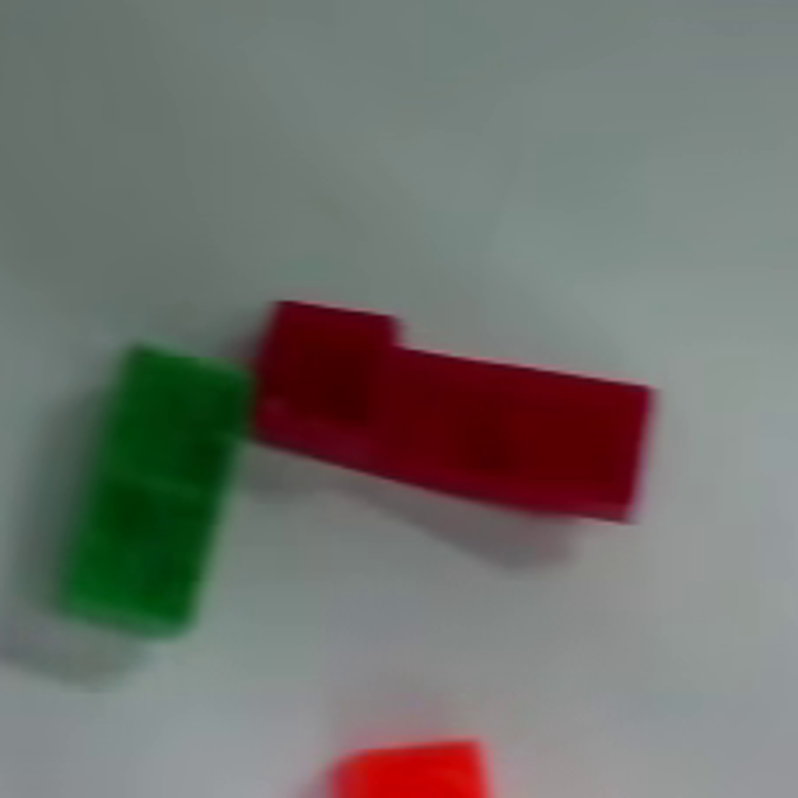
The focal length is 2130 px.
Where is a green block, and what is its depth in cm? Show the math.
Location: (166, 467)
Endpoints: (121, 629), (192, 359)
Span in pixels = sqrt((192 - 121)^2 + (629 - 359)^2) = 279 px
Physical span: about 3.3 cm
Depth = focal length * physical span / span in pixels = 2130 * 3.3 / 279 = 25.2 cm
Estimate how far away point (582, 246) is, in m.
0.28
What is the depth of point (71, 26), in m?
0.27
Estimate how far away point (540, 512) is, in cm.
26.4
